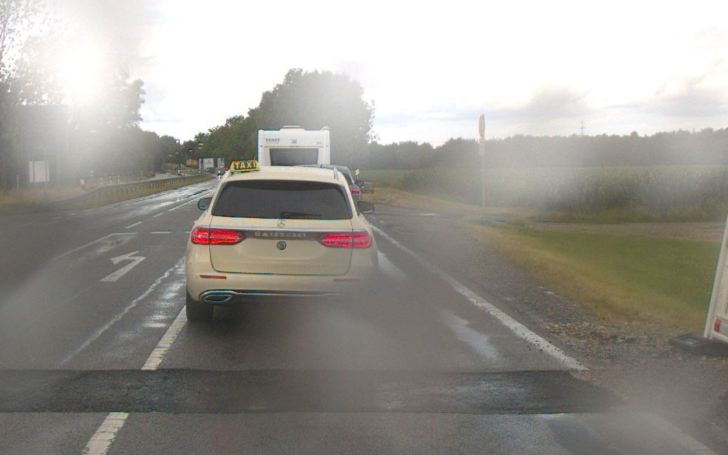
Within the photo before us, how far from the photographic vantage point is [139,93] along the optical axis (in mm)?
72369

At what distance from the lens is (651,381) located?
7.72m

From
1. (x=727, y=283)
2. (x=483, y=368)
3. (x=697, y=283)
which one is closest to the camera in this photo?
(x=483, y=368)

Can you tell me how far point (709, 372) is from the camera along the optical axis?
311 inches

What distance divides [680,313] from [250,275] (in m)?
5.39

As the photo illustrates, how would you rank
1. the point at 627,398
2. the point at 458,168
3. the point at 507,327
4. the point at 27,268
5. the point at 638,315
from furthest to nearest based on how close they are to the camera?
the point at 458,168, the point at 27,268, the point at 638,315, the point at 507,327, the point at 627,398

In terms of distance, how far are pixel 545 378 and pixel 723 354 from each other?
1745 millimetres

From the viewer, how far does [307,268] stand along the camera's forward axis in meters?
9.14

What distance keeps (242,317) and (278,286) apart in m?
0.41

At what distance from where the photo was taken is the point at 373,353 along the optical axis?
8.79 metres

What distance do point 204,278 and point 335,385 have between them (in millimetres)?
1428

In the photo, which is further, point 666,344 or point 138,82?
point 138,82

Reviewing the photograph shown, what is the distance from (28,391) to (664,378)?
4489mm

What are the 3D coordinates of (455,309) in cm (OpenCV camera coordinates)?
(98, 84, 1150)

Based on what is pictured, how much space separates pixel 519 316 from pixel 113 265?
7512 mm

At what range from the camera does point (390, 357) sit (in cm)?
858

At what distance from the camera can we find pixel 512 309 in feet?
38.0

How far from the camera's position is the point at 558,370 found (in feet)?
26.7

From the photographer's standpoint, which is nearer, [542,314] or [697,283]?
[542,314]

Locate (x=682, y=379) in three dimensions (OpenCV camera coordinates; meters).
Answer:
(2.25, 1.01, 7.65)

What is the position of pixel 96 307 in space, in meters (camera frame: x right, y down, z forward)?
(-2.89, 0.83, 11.23)

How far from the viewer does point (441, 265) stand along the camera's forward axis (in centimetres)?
1641

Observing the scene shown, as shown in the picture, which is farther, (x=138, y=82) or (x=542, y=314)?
(x=138, y=82)
